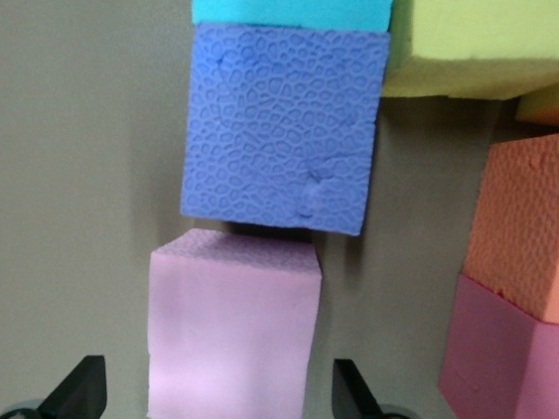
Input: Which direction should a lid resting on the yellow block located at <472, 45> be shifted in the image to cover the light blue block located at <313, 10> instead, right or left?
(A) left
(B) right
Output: A
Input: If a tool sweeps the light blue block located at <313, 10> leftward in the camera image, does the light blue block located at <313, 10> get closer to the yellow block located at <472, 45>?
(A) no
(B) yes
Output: A
